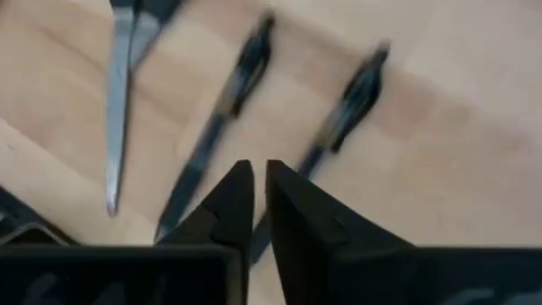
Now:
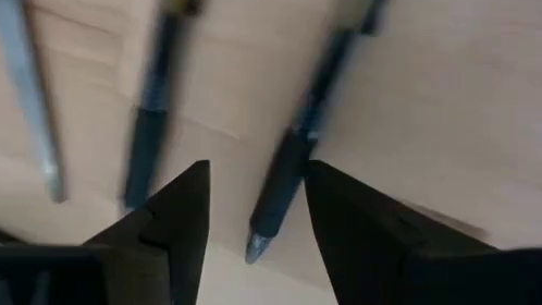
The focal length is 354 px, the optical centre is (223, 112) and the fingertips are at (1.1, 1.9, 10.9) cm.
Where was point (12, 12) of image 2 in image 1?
[119, 88]
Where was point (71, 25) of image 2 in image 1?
[154, 104]
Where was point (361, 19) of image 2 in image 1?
[331, 143]
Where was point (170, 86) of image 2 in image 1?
[210, 156]
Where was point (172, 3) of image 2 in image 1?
[224, 109]
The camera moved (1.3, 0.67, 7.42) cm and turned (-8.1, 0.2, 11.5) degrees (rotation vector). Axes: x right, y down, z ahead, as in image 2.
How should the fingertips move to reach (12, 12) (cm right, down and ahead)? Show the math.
In image 1: (119, 88)
Lens distortion: small
Without the rotation = (119, 88) rotated by (8.1, -0.2, -11.5) degrees = (108, 59)
Shift in x = 108 - 12 = 96 px
Pixels from centre = 108 - 223 = -115 px
Depth = (focal length * move right - pixels from centre * move ahead) / shift = (354 * 1.3 - (-115) * 7.42) / 96 = (460.2 - (-853.3)) / 96 = 1313.5 / 96 = 13.7 cm
Right of the camera = (x - centre x) * depth / focal length = (12 - 223) * 13.7 / 354 = -8.2 cm
Down from the camera = (y - centre y) * depth / focal length = (12 - 112) * 13.7 / 354 = -3.9 cm
Offset = (right, down, depth) - fingertips = (-8.2, -3.9, 13.7) - (1.1, 1.9, 10.9) = (-9.3, -5.8, 2.8) cm
Would closing now pinch that exact spot? no
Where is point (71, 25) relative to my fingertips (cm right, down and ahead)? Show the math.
In image 1: (154, 104)
Lens distortion: small
Without the rotation = (154, 104) rotated by (8.1, -0.2, -11.5) degrees = (147, 68)
Shift in x = 147 - 71 = 76 px
Pixels from centre = 147 - 223 = -76 px
Depth = (focal length * move right - pixels from centre * move ahead) / shift = (354 * 1.3 - (-76) * 7.42) / 76 = (460.2 - (-563.92)) / 76 = 1024.12 / 76 = 13.5 cm
Right of the camera = (x - centre x) * depth / focal length = (71 - 223) * 13.5 / 354 = -5.8 cm
Down from the camera = (y - centre y) * depth / focal length = (25 - 112) * 13.5 / 354 = -3.3 cm
Offset = (right, down, depth) - fingertips = (-5.8, -3.3, 13.5) - (1.1, 1.9, 10.9) = (-6.9, -5.2, 2.6) cm
Would closing now pinch that exact spot? no
